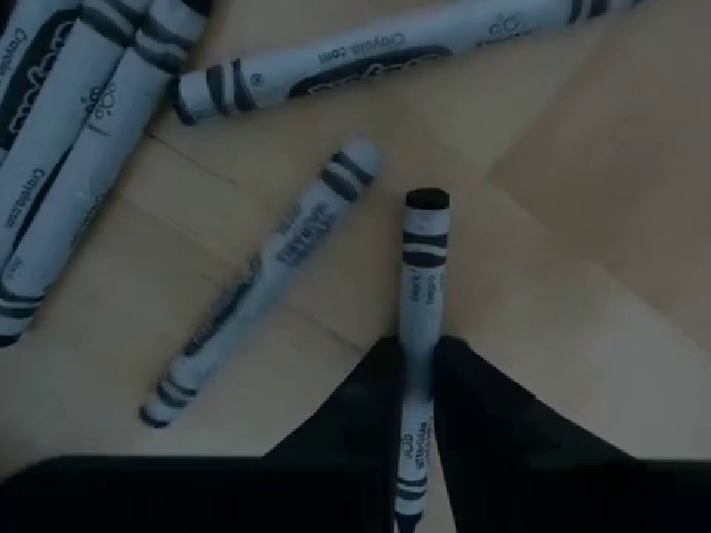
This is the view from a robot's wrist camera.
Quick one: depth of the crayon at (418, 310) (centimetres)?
approximately 9.6 cm
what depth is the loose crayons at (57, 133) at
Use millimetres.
approximately 87 mm
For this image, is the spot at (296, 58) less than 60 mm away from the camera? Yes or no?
no
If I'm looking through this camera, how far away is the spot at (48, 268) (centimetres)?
approximately 9.6 cm
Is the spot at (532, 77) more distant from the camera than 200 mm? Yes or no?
no
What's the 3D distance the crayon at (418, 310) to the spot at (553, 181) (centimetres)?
approximately 3.6 cm
